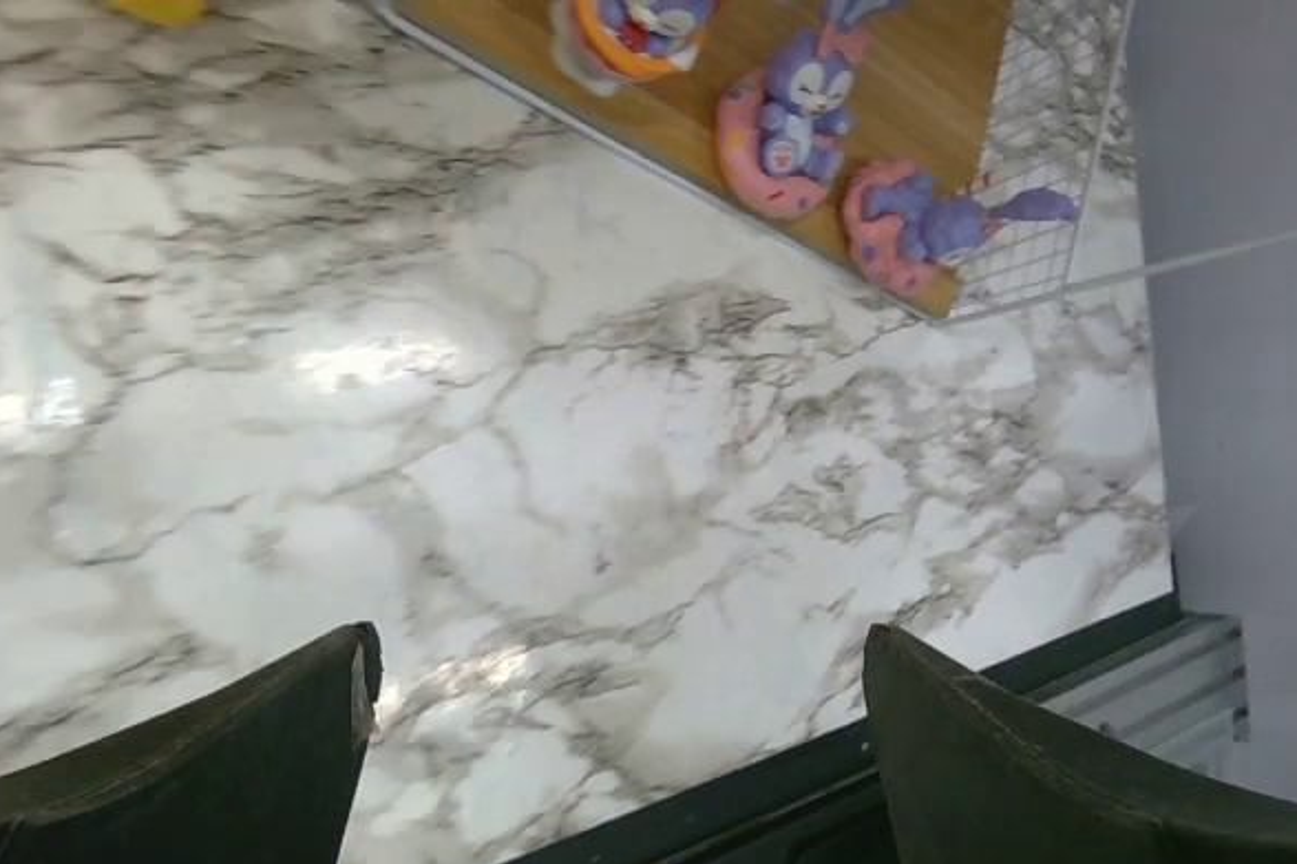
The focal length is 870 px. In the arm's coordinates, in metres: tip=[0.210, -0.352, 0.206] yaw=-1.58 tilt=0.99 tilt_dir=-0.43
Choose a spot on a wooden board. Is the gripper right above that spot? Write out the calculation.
Wooden board: at (922, 98)
Going straight down, the gripper lands at: (359, 588)
Offset right in the picture ≈ 0.268 m
Offset up in the picture ≈ 0.238 m
Picture right, in the arm's axes = (cos(yaw), sin(yaw)) = (cos(-1.58), sin(-1.58)) = (-0.009, -1.000)
Picture up, in the arm's axes = (-sin(yaw), cos(yaw)) = (1.000, -0.009)
Move = offset right * picture right + offset up * picture up = 0.268 * (-0.009, -1.000) + 0.238 * (1.000, -0.009) = (0.236, -0.270) m
New position = tip + move = (0.210, -0.352) + (0.236, -0.270) = (0.446, -0.622) m
Distance to move = sqrt(0.236^2 + (-0.270)^2) = 0.359 m
Lined up (within 0.02 m)? 0.359 >= 0.02, so no
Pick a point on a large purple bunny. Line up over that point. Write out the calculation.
Large purple bunny: at (809, 78)
Going straight down, the gripper lands at: (359, 588)
Offset right in the picture ≈ 0.155 m
Offset up in the picture ≈ 0.198 m
Picture right, in the arm's axes = (cos(yaw), sin(yaw)) = (cos(-1.58), sin(-1.58)) = (-0.009, -1.000)
Picture up, in the arm's axes = (-sin(yaw), cos(yaw)) = (1.000, -0.009)
Move = offset right * picture right + offset up * picture up = 0.155 * (-0.009, -1.000) + 0.198 * (1.000, -0.009) = (0.197, -0.157) m
New position = tip + move = (0.210, -0.352) + (0.197, -0.157) = (0.407, -0.509) m
Distance to move = sqrt(0.197^2 + (-0.157)^2) = 0.252 m
Already lined up (within 0.02 m)? 0.252 >= 0.02, so no
